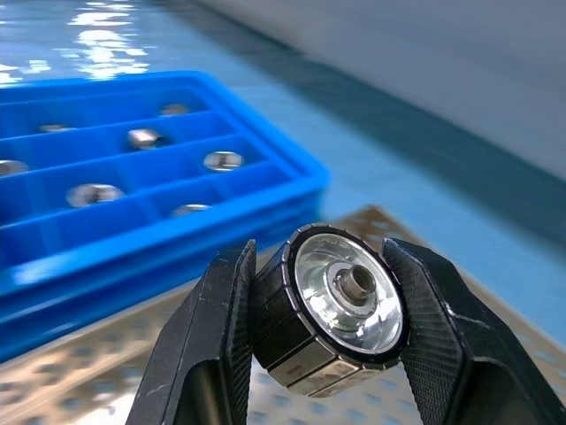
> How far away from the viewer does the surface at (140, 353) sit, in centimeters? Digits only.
18.6
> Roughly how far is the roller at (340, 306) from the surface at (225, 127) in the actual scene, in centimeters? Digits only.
28.1
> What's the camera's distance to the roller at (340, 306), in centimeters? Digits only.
7.7
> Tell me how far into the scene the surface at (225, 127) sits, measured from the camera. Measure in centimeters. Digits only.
33.0
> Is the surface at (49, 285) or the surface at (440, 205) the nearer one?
surface at (49, 285)
